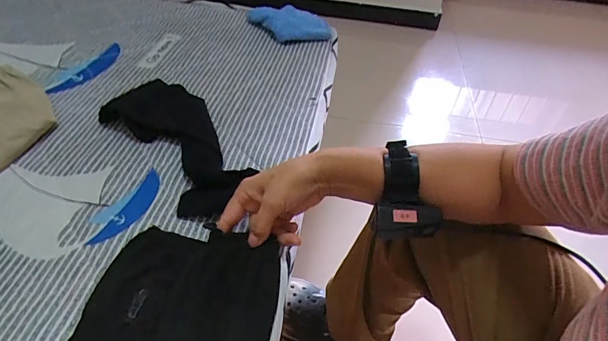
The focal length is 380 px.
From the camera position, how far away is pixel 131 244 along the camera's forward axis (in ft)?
1.34

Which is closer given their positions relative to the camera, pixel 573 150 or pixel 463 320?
pixel 573 150

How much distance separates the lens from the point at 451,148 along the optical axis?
16.07 inches

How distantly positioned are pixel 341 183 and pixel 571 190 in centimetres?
20.0

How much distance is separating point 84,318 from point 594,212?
1.446ft

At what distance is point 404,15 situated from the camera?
2.07 metres

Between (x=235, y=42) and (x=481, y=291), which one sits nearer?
(x=481, y=291)

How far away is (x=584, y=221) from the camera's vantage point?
1.001ft

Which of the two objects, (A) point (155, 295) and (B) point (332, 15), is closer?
(A) point (155, 295)

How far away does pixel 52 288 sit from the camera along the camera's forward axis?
37.5 centimetres

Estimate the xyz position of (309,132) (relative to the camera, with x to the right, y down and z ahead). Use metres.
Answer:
(0.008, -0.055, 0.551)

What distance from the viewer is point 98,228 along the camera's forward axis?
423mm

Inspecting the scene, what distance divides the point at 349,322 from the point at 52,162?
489 millimetres

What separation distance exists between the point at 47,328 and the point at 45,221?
0.13 meters

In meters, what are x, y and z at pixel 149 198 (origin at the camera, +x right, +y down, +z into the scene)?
(-0.184, 0.034, 0.455)

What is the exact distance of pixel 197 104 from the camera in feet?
1.85

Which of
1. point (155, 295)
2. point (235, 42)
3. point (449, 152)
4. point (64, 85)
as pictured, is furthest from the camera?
point (235, 42)

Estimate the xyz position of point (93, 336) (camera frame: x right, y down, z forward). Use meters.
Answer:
(-0.188, 0.149, 0.343)

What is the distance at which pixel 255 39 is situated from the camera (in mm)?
764

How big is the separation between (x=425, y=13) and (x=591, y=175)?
6.549 ft

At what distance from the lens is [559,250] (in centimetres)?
42.3

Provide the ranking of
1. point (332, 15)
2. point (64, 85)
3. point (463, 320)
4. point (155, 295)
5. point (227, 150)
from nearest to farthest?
point (155, 295), point (463, 320), point (227, 150), point (64, 85), point (332, 15)

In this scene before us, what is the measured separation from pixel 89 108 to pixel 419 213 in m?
0.50
